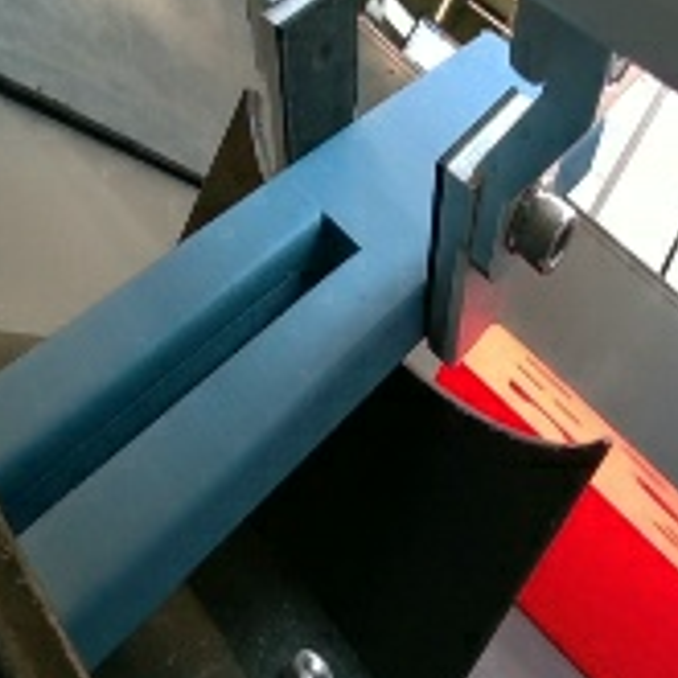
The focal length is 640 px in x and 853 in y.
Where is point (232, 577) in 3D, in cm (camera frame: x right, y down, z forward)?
(-2.5, 4.1, 14.7)

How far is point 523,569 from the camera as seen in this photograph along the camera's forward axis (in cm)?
13.7

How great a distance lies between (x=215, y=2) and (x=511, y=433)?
1.298ft

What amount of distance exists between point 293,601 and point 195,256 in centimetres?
6.9

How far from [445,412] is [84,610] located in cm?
8.5

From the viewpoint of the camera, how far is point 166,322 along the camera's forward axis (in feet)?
0.383

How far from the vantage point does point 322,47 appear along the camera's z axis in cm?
13.7

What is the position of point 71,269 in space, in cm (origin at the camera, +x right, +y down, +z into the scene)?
(-9.3, -1.8, 22.7)

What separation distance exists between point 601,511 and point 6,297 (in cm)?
22.0

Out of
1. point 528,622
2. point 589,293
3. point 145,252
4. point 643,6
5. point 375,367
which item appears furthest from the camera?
point 589,293

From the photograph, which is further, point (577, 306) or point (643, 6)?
point (577, 306)

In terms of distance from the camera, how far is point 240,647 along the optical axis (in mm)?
133

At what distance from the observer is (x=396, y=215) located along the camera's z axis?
135mm

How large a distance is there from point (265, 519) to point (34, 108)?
0.781ft

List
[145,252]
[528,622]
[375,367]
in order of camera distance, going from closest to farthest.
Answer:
[375,367]
[528,622]
[145,252]

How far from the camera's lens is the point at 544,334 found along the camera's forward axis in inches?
21.99

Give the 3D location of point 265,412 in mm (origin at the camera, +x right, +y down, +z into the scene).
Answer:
(-12, 9, 109)

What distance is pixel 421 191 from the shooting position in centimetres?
14.0

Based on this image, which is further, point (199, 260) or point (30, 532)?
point (199, 260)

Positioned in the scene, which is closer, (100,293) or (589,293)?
(100,293)

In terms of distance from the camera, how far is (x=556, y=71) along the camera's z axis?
10.3 cm

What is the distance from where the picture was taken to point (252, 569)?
0.505 feet

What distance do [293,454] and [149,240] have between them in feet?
0.678
